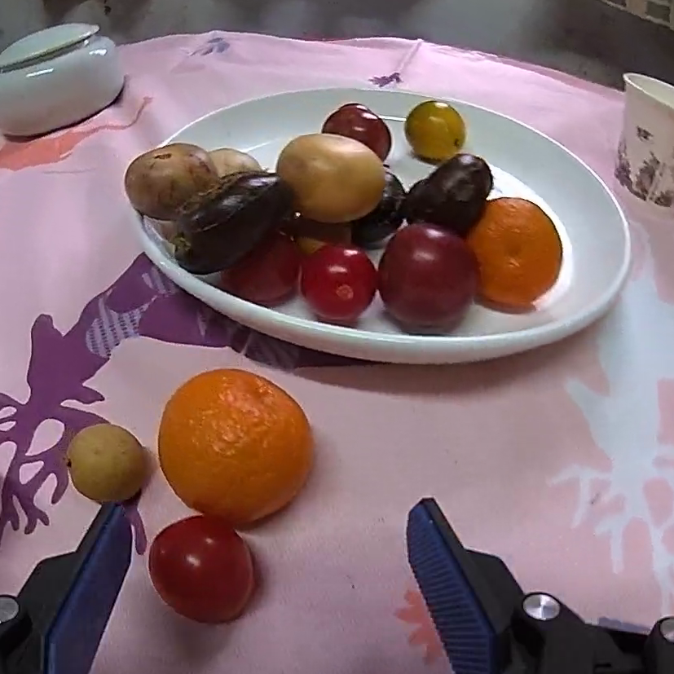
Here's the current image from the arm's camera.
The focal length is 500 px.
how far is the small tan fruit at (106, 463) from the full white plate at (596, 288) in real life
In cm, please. about 19.9 centimetres
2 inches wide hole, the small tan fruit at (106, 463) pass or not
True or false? true
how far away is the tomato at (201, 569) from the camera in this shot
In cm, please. about 12.7 centimetres
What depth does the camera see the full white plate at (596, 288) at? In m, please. about 0.176 metres
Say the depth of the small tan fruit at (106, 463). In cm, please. about 14.6 centimetres
